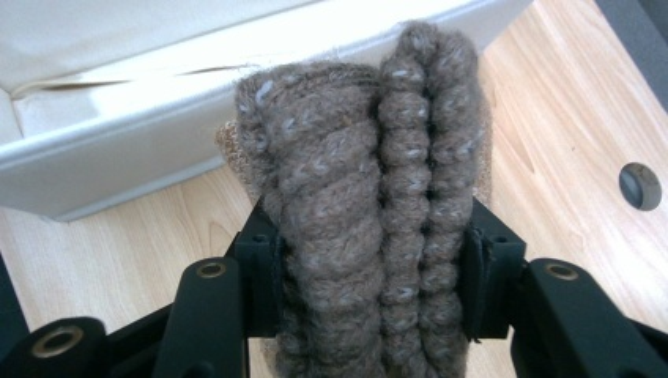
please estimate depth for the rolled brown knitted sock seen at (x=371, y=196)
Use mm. 79
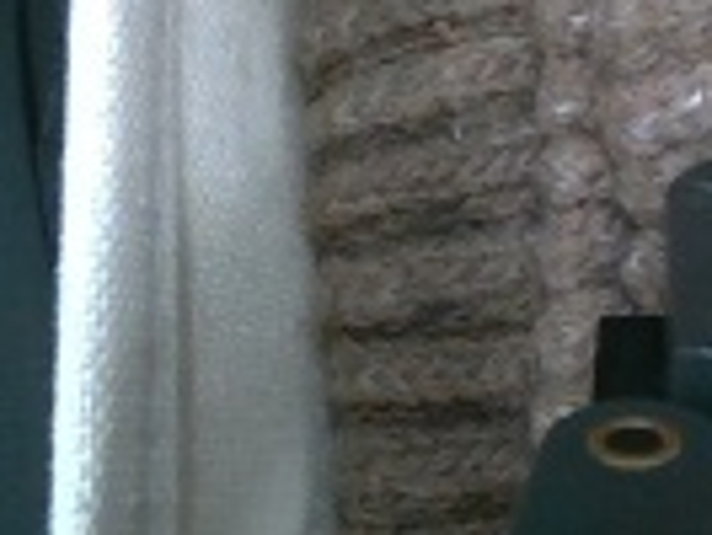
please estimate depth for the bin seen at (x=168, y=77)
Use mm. 92
